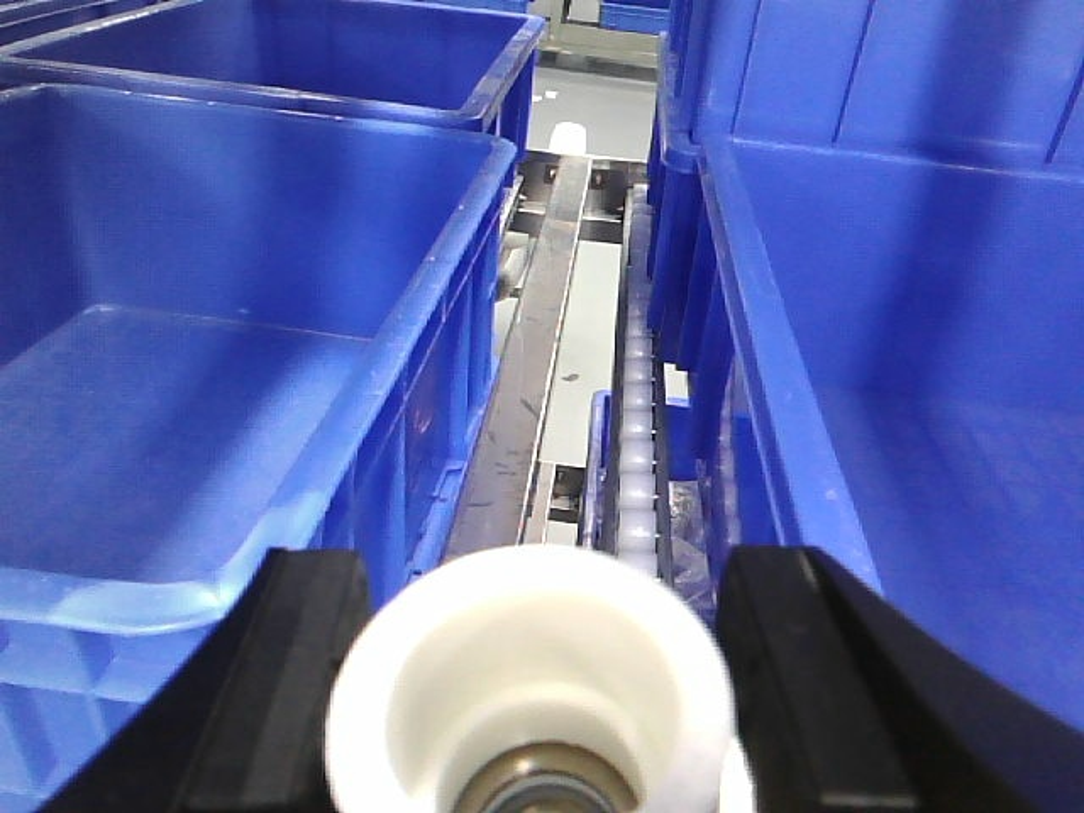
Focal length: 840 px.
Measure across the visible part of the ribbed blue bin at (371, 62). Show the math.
Real size ≈ 38.4 cm
Edges: (87, 25), (531, 83)
Size in the image = √((531 - 87)² + (83 - 25)²) = 448 px
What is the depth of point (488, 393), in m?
0.599
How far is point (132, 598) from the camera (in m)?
0.192
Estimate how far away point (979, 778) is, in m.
0.065
